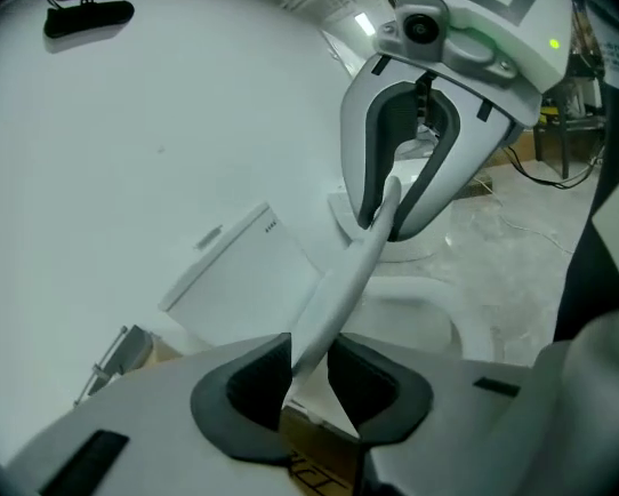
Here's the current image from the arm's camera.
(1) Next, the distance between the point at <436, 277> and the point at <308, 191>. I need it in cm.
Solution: 77.4cm
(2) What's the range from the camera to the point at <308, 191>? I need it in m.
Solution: 0.868m
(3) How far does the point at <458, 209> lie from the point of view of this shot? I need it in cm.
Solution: 89.4cm
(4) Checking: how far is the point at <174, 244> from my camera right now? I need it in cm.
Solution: 42.1cm
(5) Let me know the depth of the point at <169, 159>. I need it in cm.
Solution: 41.2cm
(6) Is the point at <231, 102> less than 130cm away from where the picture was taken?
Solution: yes
